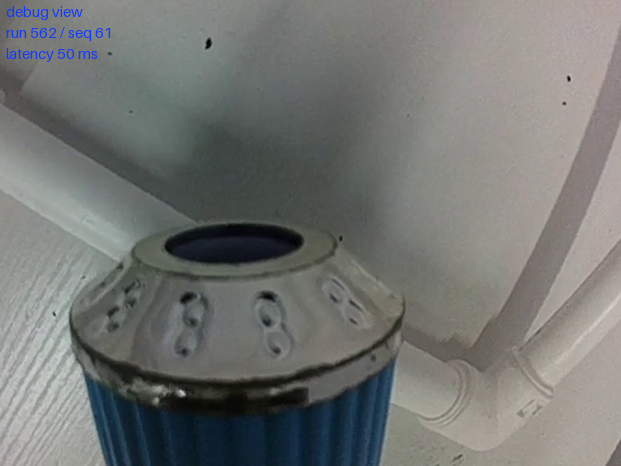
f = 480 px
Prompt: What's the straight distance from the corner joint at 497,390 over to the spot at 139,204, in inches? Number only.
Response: 6.5

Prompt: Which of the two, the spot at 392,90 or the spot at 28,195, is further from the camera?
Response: spot at 392,90

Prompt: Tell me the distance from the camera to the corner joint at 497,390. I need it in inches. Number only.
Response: 7.7

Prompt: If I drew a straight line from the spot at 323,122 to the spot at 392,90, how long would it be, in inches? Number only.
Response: 1.4

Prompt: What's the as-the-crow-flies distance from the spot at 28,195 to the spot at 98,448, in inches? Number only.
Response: 4.3

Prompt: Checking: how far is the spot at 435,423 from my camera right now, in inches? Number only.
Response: 7.5

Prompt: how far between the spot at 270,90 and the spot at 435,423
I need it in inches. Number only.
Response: 6.0

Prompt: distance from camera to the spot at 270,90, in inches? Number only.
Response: 7.2

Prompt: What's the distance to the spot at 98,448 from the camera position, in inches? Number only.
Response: 6.9

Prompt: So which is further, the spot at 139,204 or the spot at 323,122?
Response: spot at 323,122

